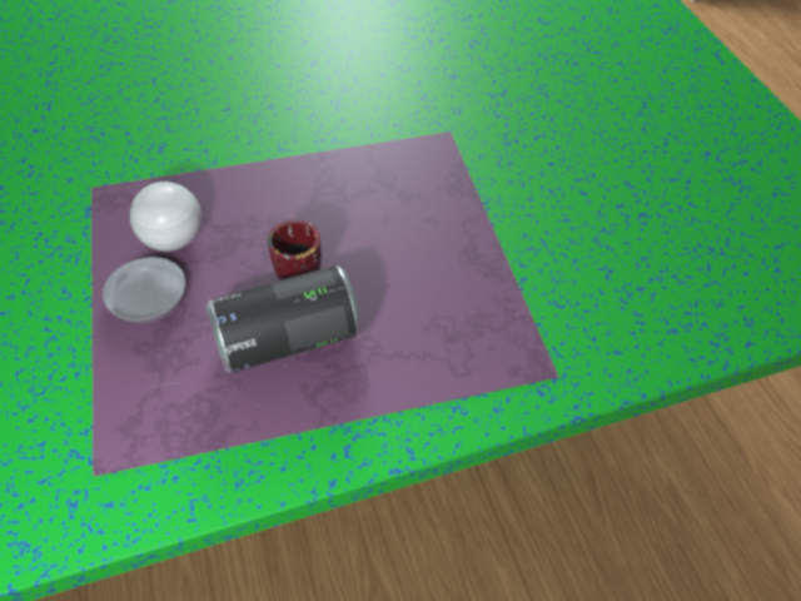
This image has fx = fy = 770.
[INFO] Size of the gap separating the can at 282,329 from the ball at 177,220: 95mm
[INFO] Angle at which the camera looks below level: 52°
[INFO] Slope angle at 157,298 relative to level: 0°
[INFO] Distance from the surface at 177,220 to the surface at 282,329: 169mm
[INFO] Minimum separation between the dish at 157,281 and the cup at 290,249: 84mm
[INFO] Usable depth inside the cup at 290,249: 50mm
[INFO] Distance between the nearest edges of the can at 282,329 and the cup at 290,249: 10mm
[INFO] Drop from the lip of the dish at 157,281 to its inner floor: 11mm
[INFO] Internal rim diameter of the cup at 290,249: 40mm
